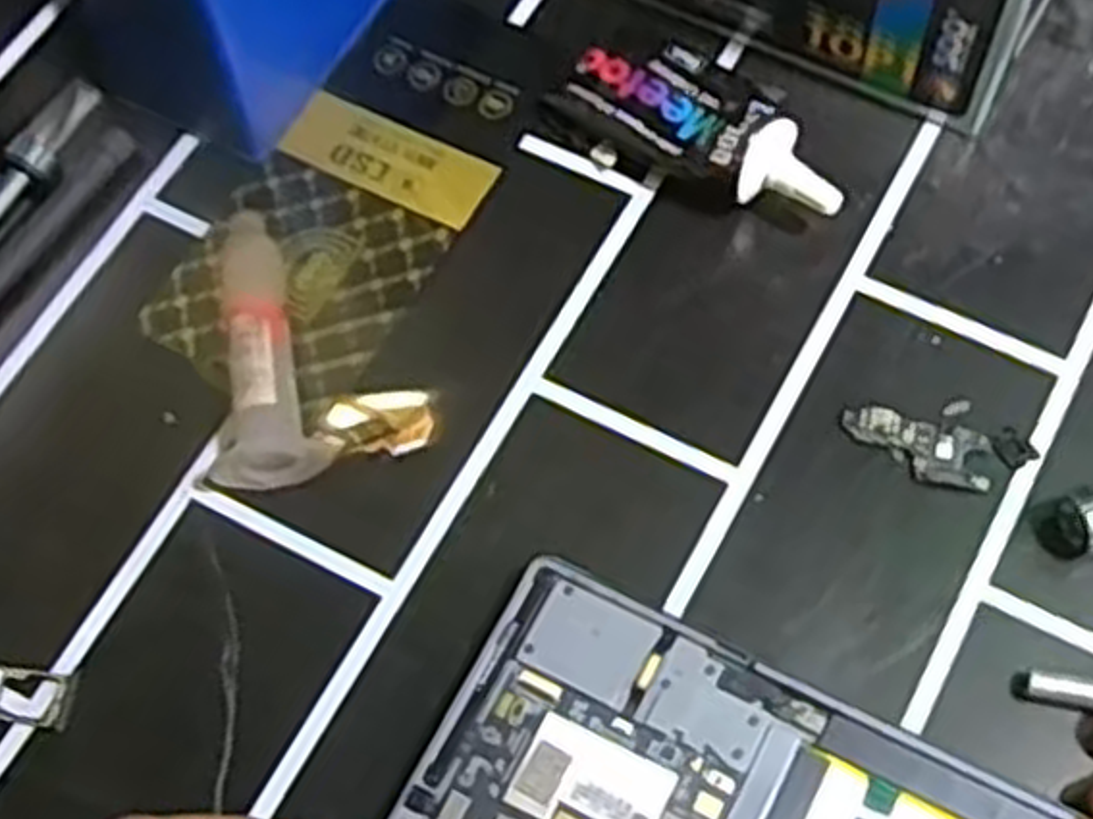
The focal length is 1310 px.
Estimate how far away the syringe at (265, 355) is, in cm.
38.4
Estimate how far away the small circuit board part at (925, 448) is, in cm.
37.5
